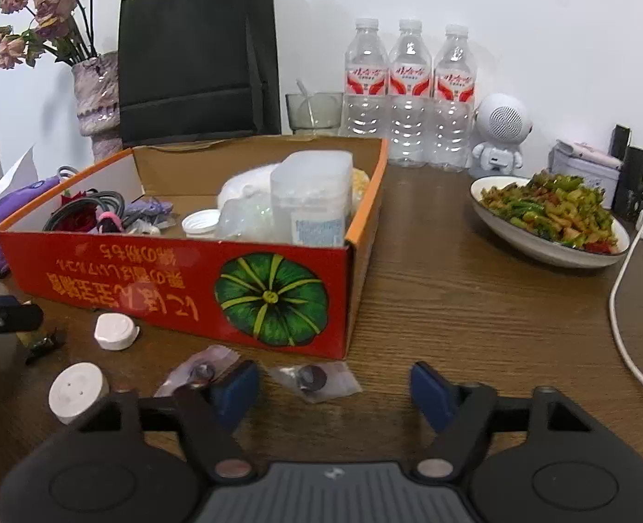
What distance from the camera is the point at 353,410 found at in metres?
0.15

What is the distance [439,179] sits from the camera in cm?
44.5

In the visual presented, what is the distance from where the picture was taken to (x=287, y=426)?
148mm

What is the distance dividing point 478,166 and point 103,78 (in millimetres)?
648

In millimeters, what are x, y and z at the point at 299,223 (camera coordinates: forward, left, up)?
(194, 13, 22)

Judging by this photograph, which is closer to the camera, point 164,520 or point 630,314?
point 164,520

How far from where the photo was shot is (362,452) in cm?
13.5

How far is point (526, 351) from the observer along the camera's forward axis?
0.18 m

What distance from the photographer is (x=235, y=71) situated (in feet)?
1.34

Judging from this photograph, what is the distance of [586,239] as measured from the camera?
0.748ft

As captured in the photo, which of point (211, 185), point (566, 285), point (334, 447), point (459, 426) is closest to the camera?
point (459, 426)

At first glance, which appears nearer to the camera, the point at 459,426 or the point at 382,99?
the point at 459,426

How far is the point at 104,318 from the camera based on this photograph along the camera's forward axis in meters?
0.19

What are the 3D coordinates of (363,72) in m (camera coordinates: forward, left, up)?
(0.427, -0.056, 0.265)

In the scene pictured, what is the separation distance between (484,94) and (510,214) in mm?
284

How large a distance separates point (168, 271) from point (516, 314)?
8.64 inches

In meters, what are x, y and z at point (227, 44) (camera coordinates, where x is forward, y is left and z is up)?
(0.390, 0.130, 0.298)

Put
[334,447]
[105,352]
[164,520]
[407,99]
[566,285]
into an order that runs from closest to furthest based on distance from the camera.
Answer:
1. [164,520]
2. [334,447]
3. [105,352]
4. [566,285]
5. [407,99]

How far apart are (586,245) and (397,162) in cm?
31.8

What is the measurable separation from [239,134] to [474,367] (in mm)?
420

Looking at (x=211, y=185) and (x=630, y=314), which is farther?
(x=211, y=185)

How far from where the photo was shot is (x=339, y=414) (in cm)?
15.3

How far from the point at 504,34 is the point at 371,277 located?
1.472 feet
